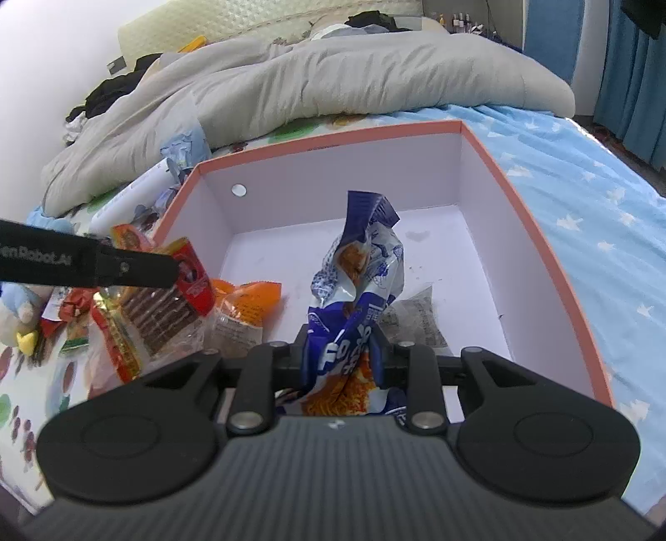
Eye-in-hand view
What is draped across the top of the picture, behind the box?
A gray comforter
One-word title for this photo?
Unpacking
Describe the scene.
A black gripper holds a crumpled blue and orange snack packet over an open white box with a pinkish rim. More colorful packets lie to the left of the box. Behind it is a bed with a rumpled gray comforter and a light blue sheet with white stars.
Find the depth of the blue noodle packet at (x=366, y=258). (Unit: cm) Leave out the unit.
14.0
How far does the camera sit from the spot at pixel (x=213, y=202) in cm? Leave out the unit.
35.3
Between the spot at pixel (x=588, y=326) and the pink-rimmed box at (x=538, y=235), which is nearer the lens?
spot at pixel (x=588, y=326)
